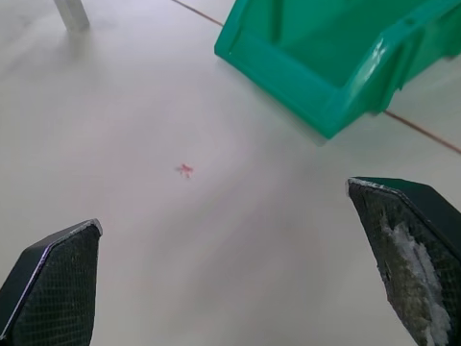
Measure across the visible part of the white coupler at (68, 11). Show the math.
True size ≈ 2.3 cm
Edge pixels: (60, 15), (82, 5)
Apparent size = sqrt((82 - 60)^2 + (15 - 5)^2) = 24 px
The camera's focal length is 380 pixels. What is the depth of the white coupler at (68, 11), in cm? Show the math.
Depth = focal length * true size / apparent size = 380 * 2.3 / 24 = 36.4 cm
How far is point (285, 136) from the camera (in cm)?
25.6
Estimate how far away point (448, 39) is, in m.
0.248
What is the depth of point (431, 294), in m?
0.067
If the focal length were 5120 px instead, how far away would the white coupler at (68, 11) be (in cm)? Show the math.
Depth = focal length * true size / apparent size = 5120 * 2.3 / 24 = 490.7 cm
